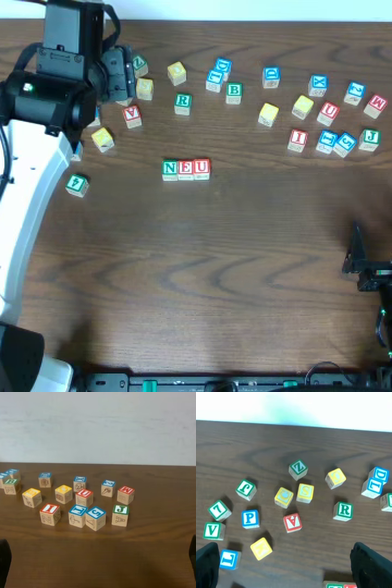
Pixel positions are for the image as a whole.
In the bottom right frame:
(1) depth from camera for the spot at <238, 448>
Solution: 41.7 centimeters
(2) depth from camera for the spot at <316, 465>
Solution: 41.4 centimeters
(3) depth from camera for the plain yellow cube near <262, 547>
Solution: 31.8 centimeters
